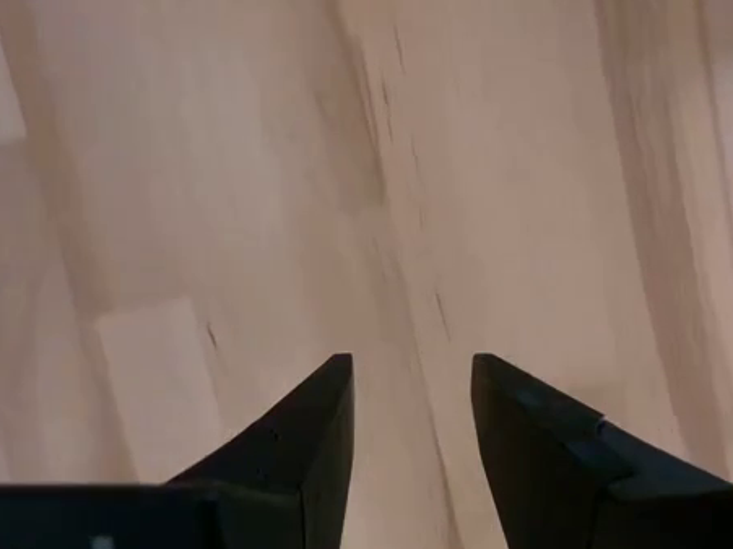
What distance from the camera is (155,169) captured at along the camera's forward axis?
222mm

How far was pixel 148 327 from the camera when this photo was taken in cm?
22.6

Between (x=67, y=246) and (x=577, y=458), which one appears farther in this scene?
(x=67, y=246)

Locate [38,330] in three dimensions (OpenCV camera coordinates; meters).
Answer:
(-0.139, 0.024, 0.221)

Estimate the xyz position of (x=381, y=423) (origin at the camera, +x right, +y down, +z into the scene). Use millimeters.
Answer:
(7, 68, 238)

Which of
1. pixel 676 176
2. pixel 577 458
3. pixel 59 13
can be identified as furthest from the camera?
pixel 676 176

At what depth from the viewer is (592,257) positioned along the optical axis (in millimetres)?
244

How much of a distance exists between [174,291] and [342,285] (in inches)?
2.83

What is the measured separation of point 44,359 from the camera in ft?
0.729

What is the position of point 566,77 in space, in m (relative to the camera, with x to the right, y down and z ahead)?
(0.091, -0.089, 0.238)

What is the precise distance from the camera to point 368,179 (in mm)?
232

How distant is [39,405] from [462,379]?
0.606 feet

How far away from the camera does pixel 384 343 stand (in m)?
0.236

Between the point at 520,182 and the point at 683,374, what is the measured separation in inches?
4.88

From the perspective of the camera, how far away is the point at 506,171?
237mm

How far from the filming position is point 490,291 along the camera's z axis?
0.787ft

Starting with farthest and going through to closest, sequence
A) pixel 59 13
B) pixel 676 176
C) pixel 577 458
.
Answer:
pixel 676 176, pixel 59 13, pixel 577 458

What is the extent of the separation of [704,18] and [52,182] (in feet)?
0.984

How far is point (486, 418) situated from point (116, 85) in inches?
8.09

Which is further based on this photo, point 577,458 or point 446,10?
point 446,10

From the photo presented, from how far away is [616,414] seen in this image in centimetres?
25.0

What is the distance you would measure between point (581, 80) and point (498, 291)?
0.103 m

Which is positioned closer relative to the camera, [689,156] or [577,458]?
[577,458]
